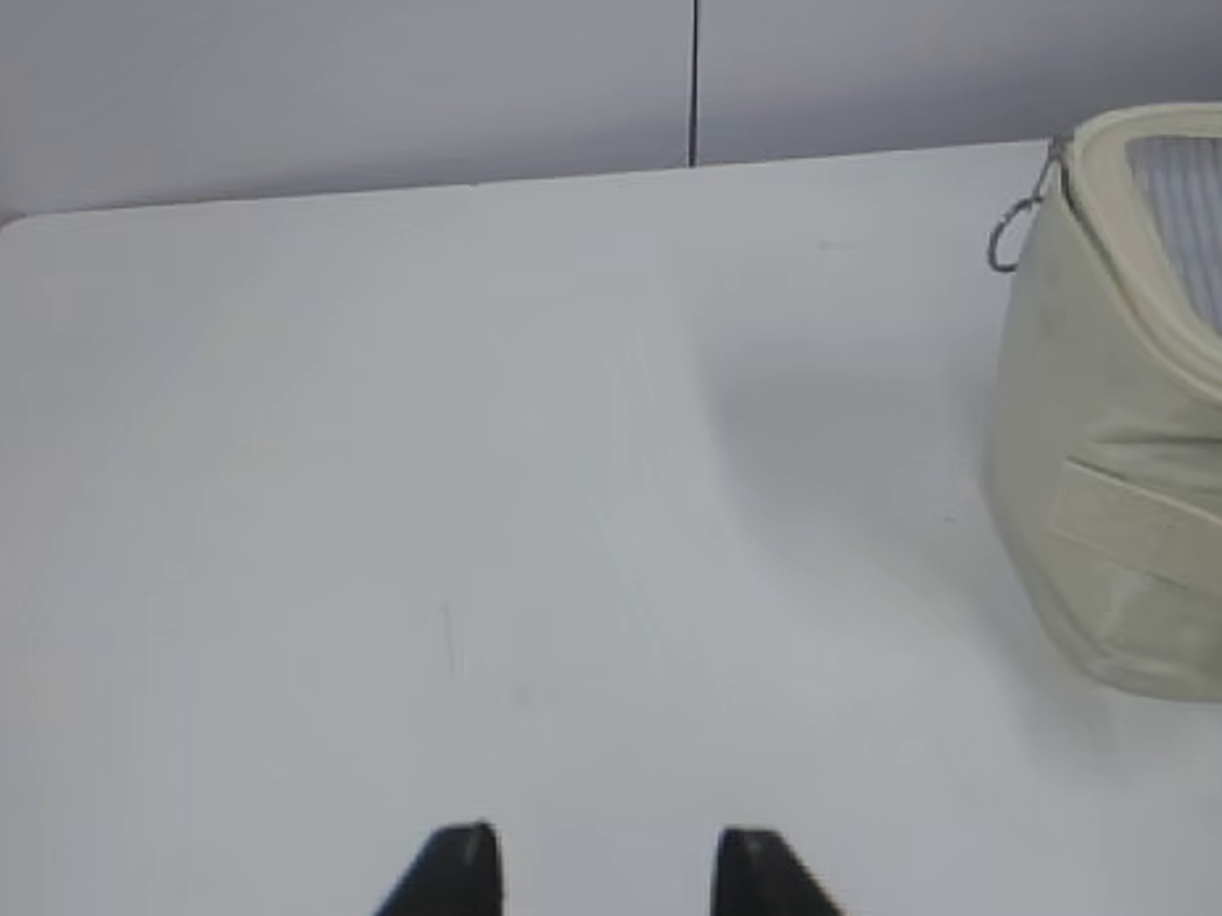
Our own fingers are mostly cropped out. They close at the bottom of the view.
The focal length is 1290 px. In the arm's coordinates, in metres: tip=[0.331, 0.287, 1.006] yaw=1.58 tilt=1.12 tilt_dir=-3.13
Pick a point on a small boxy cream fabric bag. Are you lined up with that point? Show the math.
Small boxy cream fabric bag: pixel (1210, 428)
Going straight down, the gripper lands: below the image
Gap right in the image ≈ 0.171 m
Gap up in the image ≈ 0.218 m
Image right, in the arm's axes = (cos(yaw), sin(yaw)) = (cos(1.58), sin(1.58)) = (-0.009, 1.000)
Image up, in the arm's axes = (-sin(yaw), cos(yaw)) = (-1.000, -0.009)
Move = gap right × image right + gap up × image up = 0.171 × (-0.009, 1.000) + 0.218 × (-1.000, -0.009) = (-0.220, 0.169) m
Target = tip + move = (0.331, 0.287) + (-0.220, 0.169) = (0.111, 0.456) m
Distance to move = √((-0.220)² + 0.169²) = 0.277 m
Lined up (within 0.02 m)? 0.277 ≥ 0.02, so no
